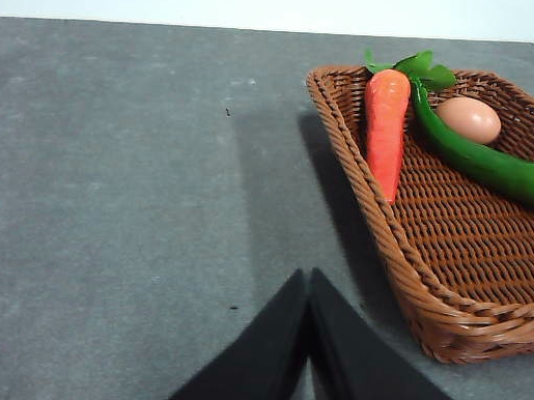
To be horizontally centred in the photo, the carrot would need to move left.
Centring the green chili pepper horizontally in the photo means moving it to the left.
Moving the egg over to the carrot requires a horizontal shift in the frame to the left.
